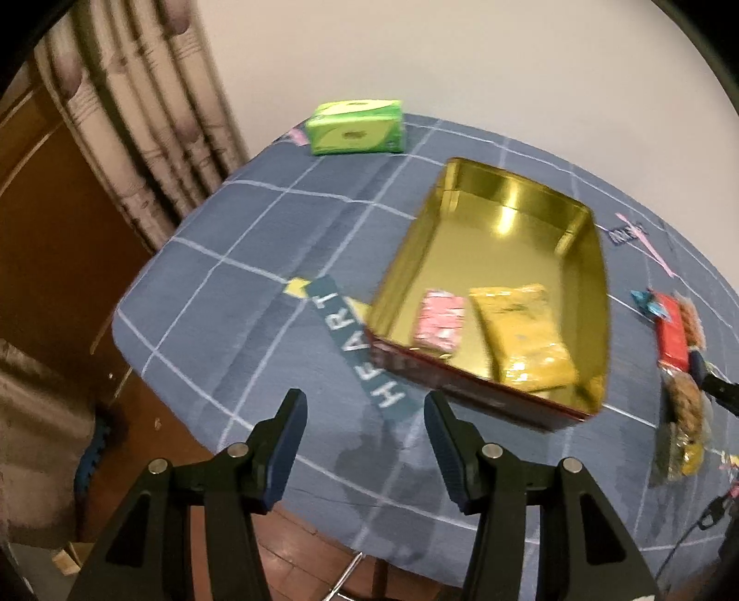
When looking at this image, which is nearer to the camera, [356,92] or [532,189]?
[532,189]

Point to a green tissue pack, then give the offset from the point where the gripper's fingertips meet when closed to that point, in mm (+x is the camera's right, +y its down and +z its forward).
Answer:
[358, 127], offset (-8, -294, 192)

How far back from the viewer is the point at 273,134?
62.8 cm

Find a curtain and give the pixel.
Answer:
[139,116]

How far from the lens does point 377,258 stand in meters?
0.26

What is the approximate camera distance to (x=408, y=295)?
0.780ft

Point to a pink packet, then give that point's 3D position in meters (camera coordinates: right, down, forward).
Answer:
(439, 324), at (0.053, 0.004, 0.195)

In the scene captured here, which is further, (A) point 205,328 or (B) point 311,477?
(A) point 205,328

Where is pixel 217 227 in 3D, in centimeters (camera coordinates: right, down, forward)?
(-18.6, -11.6, 31.1)

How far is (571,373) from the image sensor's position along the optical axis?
0.580ft

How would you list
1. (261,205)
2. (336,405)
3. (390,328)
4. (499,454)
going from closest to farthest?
(499,454)
(336,405)
(390,328)
(261,205)

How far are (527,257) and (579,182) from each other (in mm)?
247

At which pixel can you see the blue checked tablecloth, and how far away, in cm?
(240, 296), 25.1 cm

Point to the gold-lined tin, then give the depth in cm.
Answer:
(596, 296), 18.7 cm

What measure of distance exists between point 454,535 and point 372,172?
1.270ft

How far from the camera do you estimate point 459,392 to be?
18.1 centimetres

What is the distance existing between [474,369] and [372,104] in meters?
0.38

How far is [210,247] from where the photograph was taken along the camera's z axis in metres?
0.29

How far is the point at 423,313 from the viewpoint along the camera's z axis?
20.1 cm

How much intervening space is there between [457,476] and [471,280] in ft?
0.67

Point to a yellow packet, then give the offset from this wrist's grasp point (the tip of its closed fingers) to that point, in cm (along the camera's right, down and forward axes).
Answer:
(522, 338), offset (12.0, -2.0, 6.0)

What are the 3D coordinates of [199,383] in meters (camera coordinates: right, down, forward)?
(-0.143, 0.056, 0.211)

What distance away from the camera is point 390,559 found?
0.14 metres
